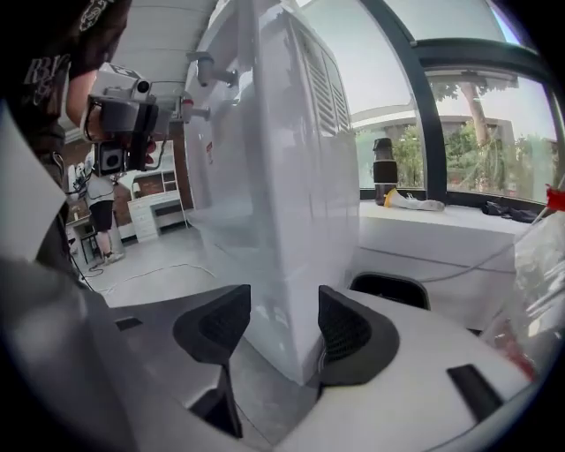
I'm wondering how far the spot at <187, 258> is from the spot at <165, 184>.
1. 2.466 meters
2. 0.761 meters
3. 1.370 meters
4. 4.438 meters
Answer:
1
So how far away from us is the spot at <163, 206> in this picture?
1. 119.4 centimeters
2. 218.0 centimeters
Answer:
2
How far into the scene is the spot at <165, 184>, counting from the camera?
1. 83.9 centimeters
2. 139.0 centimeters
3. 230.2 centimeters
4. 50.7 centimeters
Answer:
3
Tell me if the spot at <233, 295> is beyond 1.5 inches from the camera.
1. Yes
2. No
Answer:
1
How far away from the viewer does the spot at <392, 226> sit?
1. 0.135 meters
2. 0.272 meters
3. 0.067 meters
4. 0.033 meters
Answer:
2
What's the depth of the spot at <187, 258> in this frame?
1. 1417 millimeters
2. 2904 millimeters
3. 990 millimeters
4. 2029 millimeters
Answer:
3
